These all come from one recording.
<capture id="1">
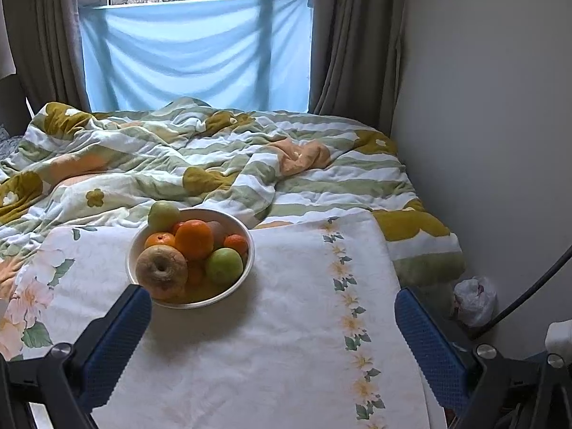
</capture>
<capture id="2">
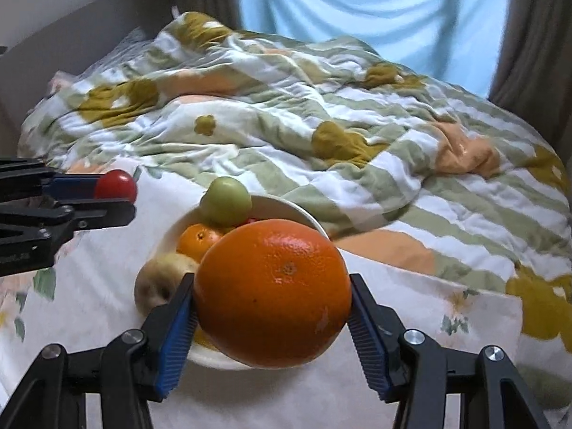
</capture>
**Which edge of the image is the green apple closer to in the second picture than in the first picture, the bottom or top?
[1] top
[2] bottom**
1

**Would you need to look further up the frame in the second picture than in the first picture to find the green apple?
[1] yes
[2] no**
1

